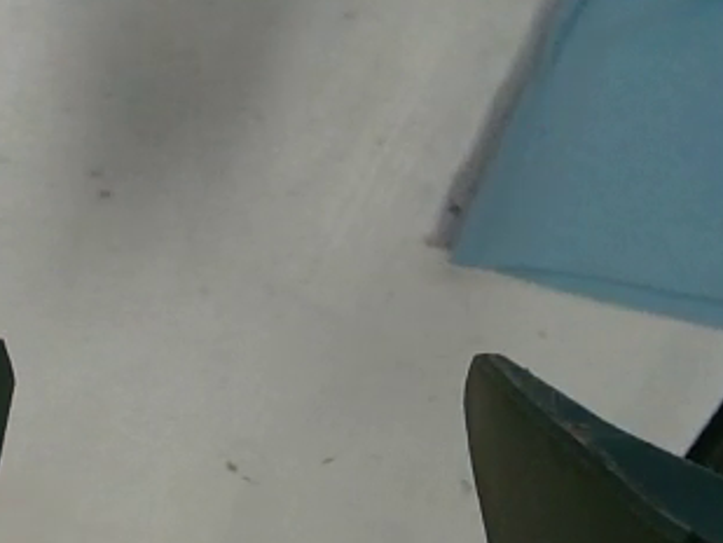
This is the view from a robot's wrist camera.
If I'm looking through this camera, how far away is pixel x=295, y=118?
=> Its depth is about 10.1 inches.
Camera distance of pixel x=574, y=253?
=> About 11.2 inches.
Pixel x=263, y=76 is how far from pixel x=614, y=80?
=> Straight line: 3.9 inches.
